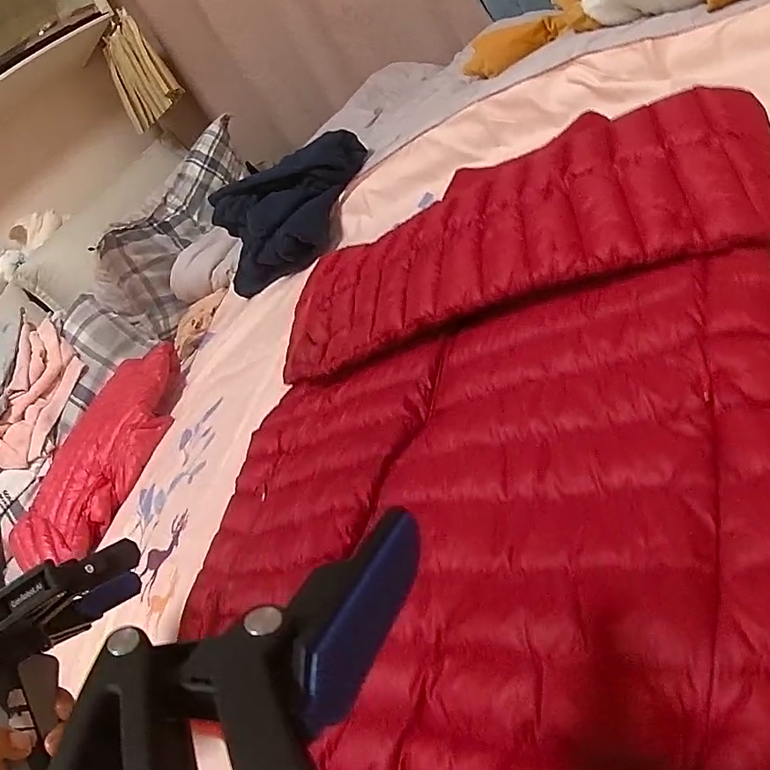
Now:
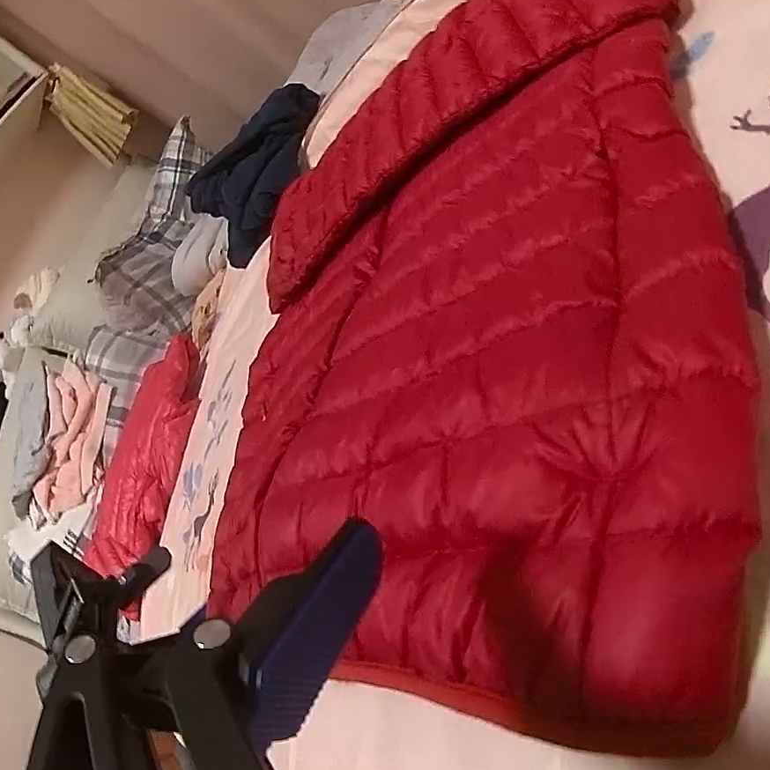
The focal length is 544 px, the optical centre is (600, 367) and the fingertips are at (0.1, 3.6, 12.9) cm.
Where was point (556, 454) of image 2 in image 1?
[661, 704]
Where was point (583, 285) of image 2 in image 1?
[686, 547]
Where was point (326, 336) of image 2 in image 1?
[367, 465]
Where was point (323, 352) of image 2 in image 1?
[366, 484]
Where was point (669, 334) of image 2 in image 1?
[766, 622]
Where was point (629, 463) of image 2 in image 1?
[722, 725]
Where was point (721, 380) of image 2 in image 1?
out of view
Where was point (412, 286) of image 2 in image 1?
[488, 464]
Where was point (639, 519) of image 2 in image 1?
[726, 768]
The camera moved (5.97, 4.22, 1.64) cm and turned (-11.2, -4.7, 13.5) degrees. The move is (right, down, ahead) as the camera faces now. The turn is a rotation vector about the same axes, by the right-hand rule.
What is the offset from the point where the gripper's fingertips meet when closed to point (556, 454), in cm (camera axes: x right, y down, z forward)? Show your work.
Same point in image 1: (661, 704)
Lens distortion: too large to triangulate
Depth by eye ≈ 13.4 cm
Right of the camera = (x − centre x) × depth ÷ focal length = (556 − 600) × 13.4 ÷ 544 = -1.1 cm
Down from the camera = (y − centre y) × depth ÷ focal length = (454 − 367) × 13.4 ÷ 544 = 2.1 cm
From the fingertips = (right, down, depth) − fingertips = (-1.1, 2.1, 13.4) − (0.1, 3.6, 12.9) = (-1.2, -1.5, 0.5) cm
Is that point where the fingertips would close? maybe
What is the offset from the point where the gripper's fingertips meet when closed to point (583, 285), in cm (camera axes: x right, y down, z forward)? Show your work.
Same point in image 1: (686, 547)
Lens distortion: small
Without the rotation = (686, 547) rotated by (11.2, 4.7, -13.5) degrees = (755, 409)
Disparity in x = 755 − 583 = 172 px
Pixels from centre = 755 − 600 = 155 px
Depth = (focal length × move right − pixels from centre × move ahead) ÷ disparity = (544 × 5.97 − 155 × 1.64) ÷ 172 = (3247.68 − 254.2) ÷ 172 = 2993.48 ÷ 172 = 17.4 cm
Right of the camera = (x − centre x) × depth ÷ focal length = (583 − 600) × 17.4 ÷ 544 = -0.5 cm
Down from the camera = (y − centre y) × depth ÷ focal length = (285 − 367) × 17.4 ÷ 544 = -2.6 cm
From the fingertips = (right, down, depth) − fingertips = (-0.5, -2.6, 17.4) − (0.1, 3.6, 12.9) = (-0.6, -6.2, 4.5) cm
Is that point where the fingertips would close? no
